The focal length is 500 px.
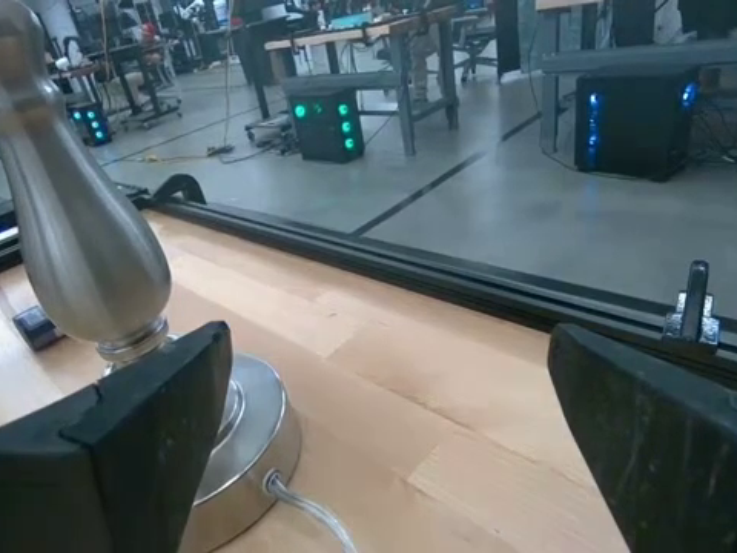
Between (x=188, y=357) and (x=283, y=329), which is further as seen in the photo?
(x=283, y=329)

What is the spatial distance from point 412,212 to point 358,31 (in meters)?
0.911

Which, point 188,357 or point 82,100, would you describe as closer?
point 188,357

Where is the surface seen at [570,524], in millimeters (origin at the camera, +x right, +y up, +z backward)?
(90, -111, -225)

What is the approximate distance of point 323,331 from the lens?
38.6 centimetres

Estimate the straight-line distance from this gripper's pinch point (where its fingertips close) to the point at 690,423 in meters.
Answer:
0.056

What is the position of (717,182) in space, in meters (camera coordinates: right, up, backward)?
(1.409, 0.382, -2.062)

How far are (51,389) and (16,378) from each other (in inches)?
1.99

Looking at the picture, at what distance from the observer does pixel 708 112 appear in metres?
2.445

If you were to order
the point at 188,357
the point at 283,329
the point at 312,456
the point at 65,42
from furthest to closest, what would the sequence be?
the point at 65,42 → the point at 283,329 → the point at 312,456 → the point at 188,357

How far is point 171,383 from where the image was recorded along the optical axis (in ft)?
0.250

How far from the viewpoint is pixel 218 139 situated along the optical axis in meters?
3.431

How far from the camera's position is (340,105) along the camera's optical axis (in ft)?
9.440

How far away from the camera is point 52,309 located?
213 mm

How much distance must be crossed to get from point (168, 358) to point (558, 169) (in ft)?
8.374

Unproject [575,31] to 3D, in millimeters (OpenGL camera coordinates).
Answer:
(999, 1189, -2443)

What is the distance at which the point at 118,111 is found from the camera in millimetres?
3807

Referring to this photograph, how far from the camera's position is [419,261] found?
431 mm

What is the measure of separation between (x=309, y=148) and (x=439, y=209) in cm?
127.0

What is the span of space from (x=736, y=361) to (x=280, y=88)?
363.2 cm

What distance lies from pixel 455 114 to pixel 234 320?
3170 millimetres

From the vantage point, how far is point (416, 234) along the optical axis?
203.4 centimetres

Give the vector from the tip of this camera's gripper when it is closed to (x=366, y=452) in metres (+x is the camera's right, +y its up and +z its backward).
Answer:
(-0.006, -0.080, -0.169)

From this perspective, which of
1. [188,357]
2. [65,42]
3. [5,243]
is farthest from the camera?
[65,42]

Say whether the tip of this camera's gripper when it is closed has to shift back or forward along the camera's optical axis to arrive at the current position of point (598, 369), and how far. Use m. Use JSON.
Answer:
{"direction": "back", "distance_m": 0.020}

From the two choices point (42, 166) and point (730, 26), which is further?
point (730, 26)

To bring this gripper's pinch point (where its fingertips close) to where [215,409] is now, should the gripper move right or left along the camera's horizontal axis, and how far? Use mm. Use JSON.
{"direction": "left", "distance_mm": 35}
